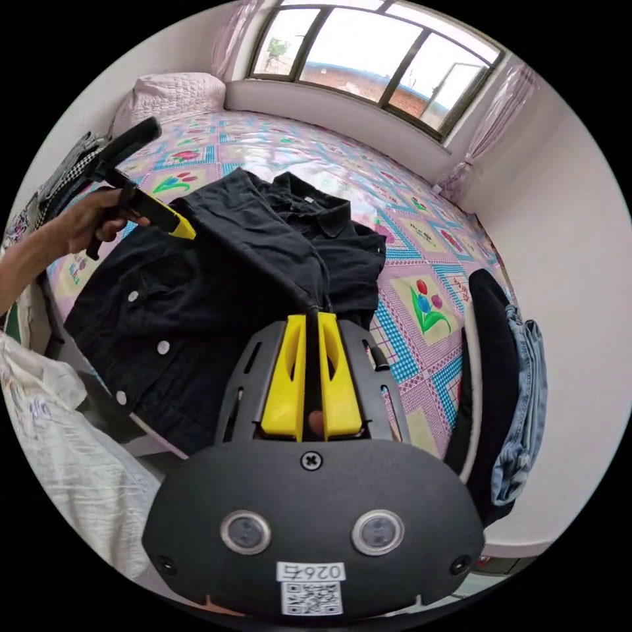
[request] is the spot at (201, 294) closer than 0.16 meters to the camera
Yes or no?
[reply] no
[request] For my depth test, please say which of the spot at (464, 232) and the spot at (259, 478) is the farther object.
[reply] The spot at (464, 232) is the farther one.
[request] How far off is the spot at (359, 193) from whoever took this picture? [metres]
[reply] 0.695 meters from the camera.
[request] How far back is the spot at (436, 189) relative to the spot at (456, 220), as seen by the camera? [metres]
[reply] Something like 0.188 meters.
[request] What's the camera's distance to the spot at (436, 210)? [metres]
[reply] The camera is 1.003 meters from the spot at (436, 210).
